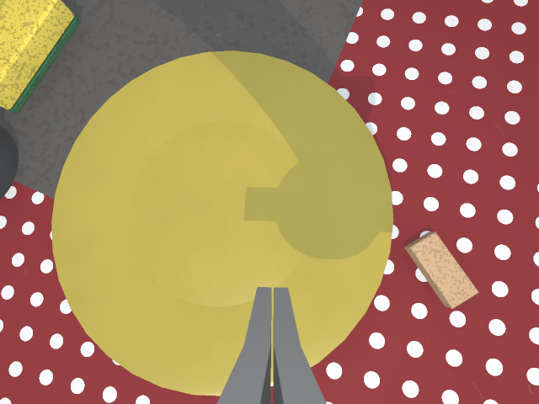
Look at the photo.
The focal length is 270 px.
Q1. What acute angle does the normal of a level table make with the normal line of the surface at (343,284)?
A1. Approximately 12°

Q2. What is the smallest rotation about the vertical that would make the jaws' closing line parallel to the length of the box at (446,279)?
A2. Approximately 58°

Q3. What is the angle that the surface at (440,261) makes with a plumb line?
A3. Approximately 90°

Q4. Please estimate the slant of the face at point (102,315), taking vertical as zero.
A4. Approximately 78°

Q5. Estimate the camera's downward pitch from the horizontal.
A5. Approximately 80°

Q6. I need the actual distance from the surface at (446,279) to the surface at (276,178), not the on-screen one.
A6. Approximately 6 inches

